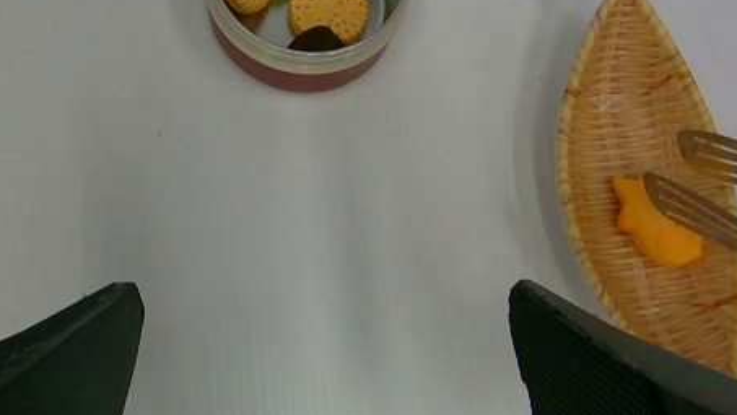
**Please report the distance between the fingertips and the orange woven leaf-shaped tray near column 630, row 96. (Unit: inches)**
~13.0 in

